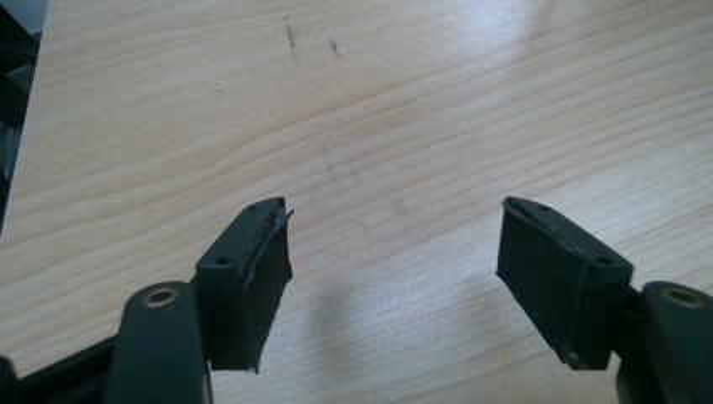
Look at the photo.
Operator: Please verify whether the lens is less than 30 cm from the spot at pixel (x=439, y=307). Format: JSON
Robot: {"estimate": true}
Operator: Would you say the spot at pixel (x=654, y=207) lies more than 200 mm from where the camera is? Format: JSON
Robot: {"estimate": false}
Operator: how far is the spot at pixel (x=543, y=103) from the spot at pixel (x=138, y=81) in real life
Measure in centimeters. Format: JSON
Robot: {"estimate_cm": 20.8}
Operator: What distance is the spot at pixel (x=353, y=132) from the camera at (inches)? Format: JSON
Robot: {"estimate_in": 6.4}
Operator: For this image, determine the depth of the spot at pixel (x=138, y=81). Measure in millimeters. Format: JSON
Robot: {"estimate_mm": 200}
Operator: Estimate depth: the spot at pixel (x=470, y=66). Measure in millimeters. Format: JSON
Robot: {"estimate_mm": 173}
